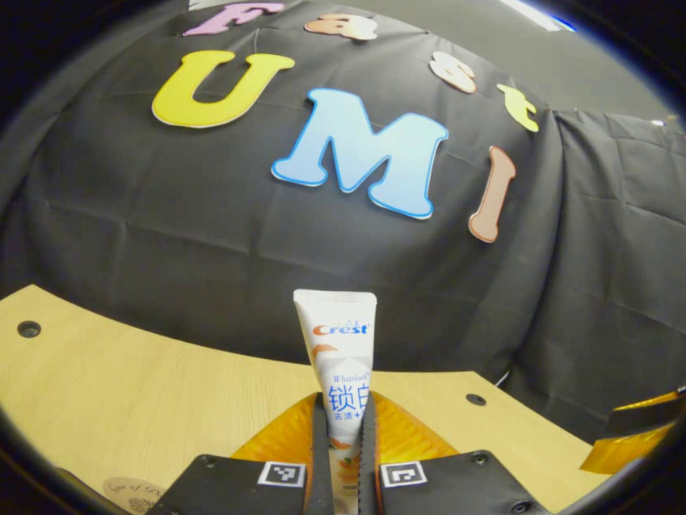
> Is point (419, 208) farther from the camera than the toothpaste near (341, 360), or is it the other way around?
Point (419, 208)
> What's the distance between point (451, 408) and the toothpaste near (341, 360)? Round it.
50 centimeters
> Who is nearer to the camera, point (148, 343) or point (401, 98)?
Point (148, 343)
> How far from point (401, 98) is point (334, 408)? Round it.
83 centimeters
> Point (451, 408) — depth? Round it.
42 centimeters
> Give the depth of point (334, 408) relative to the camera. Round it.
10 centimeters
